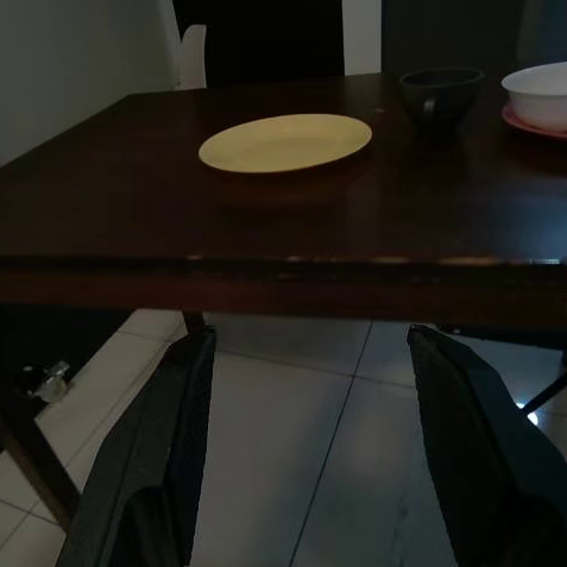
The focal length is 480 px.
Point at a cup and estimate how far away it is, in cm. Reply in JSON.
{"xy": [439, 95], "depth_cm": 52.2}
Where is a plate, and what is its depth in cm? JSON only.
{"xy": [285, 143], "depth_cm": 61.5}
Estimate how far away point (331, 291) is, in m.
0.370
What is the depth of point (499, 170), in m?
0.451
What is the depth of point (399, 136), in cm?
57.4
